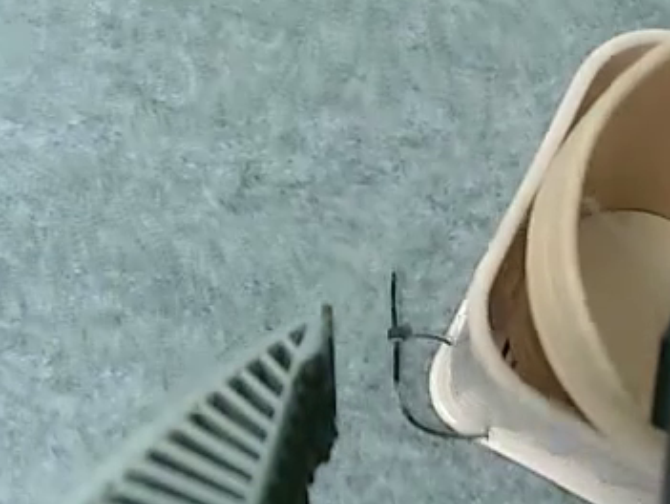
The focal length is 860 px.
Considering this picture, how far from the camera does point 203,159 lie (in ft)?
1.05

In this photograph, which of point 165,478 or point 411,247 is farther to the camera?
point 411,247

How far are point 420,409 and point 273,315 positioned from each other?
0.06 m

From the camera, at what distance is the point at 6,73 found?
331mm

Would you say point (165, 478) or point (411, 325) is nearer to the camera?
point (165, 478)

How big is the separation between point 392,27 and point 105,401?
0.17 metres

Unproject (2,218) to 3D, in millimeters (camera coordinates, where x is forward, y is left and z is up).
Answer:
(321, 117, 13)

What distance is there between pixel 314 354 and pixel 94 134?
23.1 cm

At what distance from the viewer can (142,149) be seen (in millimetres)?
323

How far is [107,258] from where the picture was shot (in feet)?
1.04

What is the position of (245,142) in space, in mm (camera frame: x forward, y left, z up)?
(322, 33, 41)

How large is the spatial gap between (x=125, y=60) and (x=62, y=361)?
11.2cm

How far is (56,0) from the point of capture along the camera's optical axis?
1.103 ft

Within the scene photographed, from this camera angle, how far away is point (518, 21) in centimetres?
32.6

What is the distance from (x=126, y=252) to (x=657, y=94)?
0.680ft

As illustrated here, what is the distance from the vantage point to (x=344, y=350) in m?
0.30

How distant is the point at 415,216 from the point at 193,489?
0.23m

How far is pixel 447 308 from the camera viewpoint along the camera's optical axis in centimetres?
30.6

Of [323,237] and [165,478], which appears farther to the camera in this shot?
[323,237]

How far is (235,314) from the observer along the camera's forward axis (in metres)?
0.31

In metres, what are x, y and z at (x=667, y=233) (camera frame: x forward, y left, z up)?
(0.218, -0.086, 0.004)
